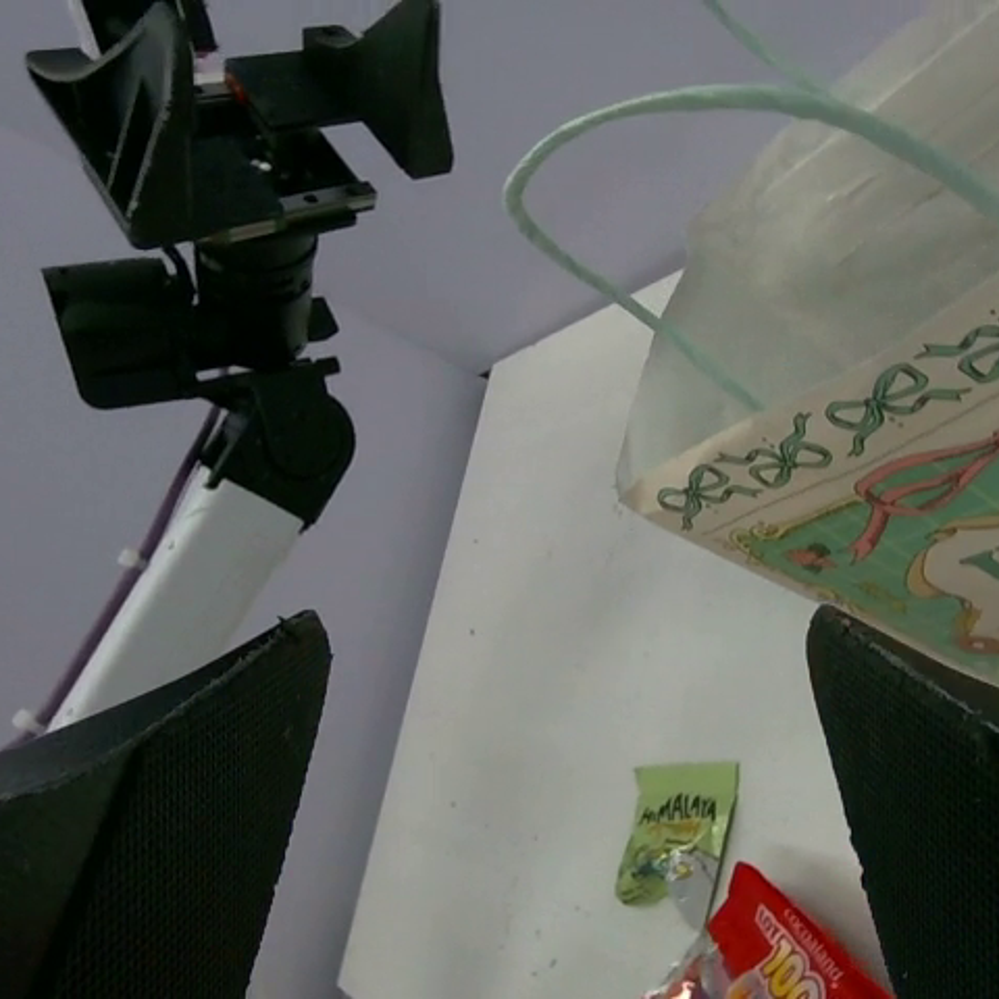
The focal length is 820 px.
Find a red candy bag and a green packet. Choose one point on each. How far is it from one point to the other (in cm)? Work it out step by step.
Red candy bag: pixel (760, 952), depth ≈ 40.6 cm
Green packet: pixel (687, 800), depth ≈ 53.1 cm
Gap across the image ≈ 3.8 cm
Depth gap = 53.1 - 40.6 = 12.5 cm
Distance = √(gap across the image² + depth gap²) = √(3.8² + 12.5²) = 13.1 cm
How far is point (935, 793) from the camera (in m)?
0.10
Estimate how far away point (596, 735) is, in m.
0.63
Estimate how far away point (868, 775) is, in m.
0.12
